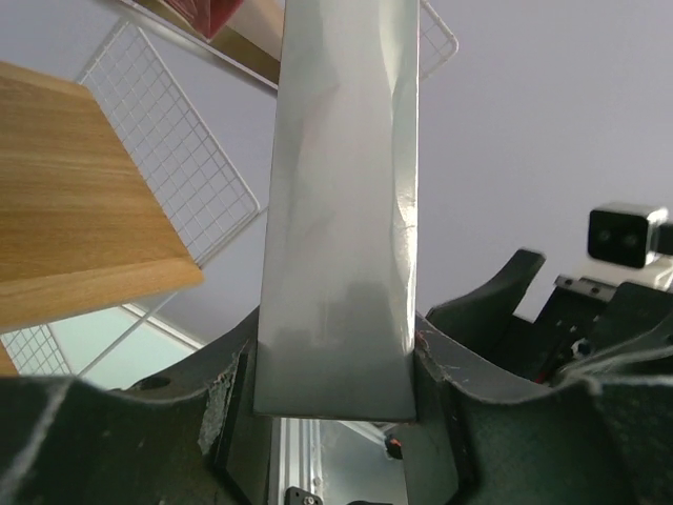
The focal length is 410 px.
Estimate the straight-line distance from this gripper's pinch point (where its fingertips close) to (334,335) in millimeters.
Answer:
50

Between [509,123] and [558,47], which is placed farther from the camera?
[509,123]

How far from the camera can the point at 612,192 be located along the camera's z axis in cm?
57.8

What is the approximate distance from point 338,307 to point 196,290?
55.1 cm

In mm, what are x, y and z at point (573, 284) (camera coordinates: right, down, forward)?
(169, 21, 295)

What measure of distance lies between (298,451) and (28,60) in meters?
0.61

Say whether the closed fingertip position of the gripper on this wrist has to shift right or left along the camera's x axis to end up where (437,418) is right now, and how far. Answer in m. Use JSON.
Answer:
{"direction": "right", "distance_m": 0.021}

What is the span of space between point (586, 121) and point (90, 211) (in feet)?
1.79

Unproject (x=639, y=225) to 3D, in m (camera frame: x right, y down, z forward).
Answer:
(0.199, -0.020, 0.270)

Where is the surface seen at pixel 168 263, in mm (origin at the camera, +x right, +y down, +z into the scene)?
(-117, 5, 280)

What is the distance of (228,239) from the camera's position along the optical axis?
29.4 centimetres

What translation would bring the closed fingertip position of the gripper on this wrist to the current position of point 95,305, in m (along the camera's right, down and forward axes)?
(-0.130, 0.009, 0.070)

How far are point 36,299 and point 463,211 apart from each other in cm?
49.9

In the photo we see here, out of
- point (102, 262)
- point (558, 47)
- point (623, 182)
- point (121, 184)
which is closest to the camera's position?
point (102, 262)

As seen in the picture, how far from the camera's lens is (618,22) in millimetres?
443

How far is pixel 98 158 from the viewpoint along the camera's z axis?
28.8 centimetres

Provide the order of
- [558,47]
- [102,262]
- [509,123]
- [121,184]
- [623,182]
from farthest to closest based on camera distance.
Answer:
[623,182] > [509,123] > [558,47] > [121,184] > [102,262]

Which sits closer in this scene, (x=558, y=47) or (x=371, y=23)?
(x=371, y=23)

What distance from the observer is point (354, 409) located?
3.77 inches

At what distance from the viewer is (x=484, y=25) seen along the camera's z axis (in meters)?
0.43

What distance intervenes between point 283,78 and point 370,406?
8.9 cm

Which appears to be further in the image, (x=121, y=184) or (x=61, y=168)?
(x=121, y=184)

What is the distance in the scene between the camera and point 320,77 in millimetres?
112

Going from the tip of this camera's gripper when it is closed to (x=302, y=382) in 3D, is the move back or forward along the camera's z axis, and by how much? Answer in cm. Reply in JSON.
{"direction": "back", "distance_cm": 5.2}

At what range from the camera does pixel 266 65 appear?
0.478 ft

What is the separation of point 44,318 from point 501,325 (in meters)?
0.28

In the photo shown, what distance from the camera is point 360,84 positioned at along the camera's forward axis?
112 millimetres
